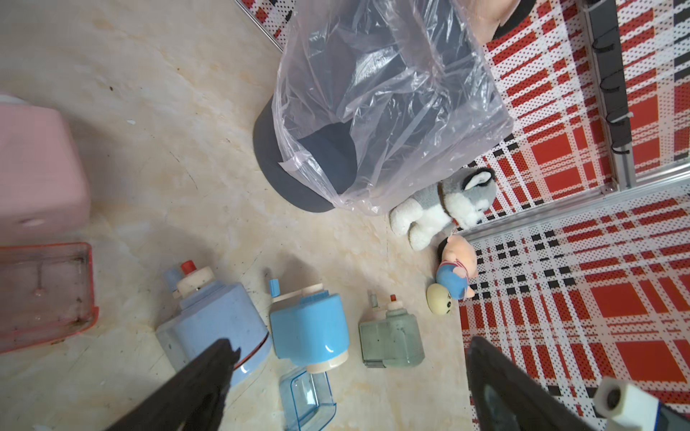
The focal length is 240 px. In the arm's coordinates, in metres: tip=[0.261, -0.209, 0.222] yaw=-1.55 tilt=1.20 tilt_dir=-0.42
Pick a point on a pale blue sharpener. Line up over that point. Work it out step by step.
Pale blue sharpener: pixel (310, 331)
Where the gripper would land: (174, 361)
Error right in the image ≈ 0.096 m
Error up in the image ≈ 0.025 m
Image right, in the arm's axes = (cos(yaw), sin(yaw)) = (cos(-1.55), sin(-1.55)) = (0.021, -1.000)
Image up, in the arm's axes = (-sin(yaw), cos(yaw)) = (1.000, 0.021)
Move = error right × image right + error up × image up = 0.096 × (0.021, -1.000) + 0.025 × (1.000, 0.021) = (0.027, -0.095) m
Target = tip + move = (0.261, -0.209) + (0.027, -0.095) = (0.288, -0.304) m
Distance to move = √(0.027² + (-0.095)²) = 0.099 m
Already lined up (within 0.02 m)? 0.099 ≥ 0.02, so no
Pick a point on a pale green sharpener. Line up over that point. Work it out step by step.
Pale green sharpener: pixel (389, 337)
Where the gripper would land: (174, 361)
Error right in the image ≈ 0.249 m
Error up in the image ≈ 0.030 m
Image right, in the arm's axes = (cos(yaw), sin(yaw)) = (cos(-1.55), sin(-1.55)) = (0.021, -1.000)
Image up, in the arm's axes = (-sin(yaw), cos(yaw)) = (1.000, 0.021)
Move = error right × image right + error up × image up = 0.249 × (0.021, -1.000) + 0.030 × (1.000, 0.021) = (0.035, -0.248) m
Target = tip + move = (0.261, -0.209) + (0.035, -0.248) = (0.296, -0.457) m
Distance to move = √(0.035² + (-0.248)²) = 0.250 m
Already lined up (within 0.02 m)? 0.250 ≥ 0.02, so no
